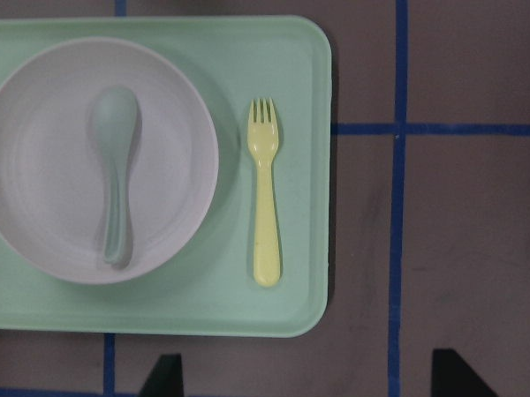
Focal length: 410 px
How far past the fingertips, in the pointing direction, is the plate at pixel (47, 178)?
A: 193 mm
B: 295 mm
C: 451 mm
A
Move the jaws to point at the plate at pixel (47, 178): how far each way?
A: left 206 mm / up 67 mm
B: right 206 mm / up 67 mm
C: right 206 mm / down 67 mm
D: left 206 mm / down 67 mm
A
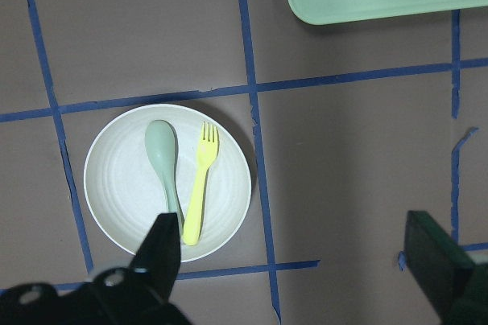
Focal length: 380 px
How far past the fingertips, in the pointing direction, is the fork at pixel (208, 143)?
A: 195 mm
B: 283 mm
B
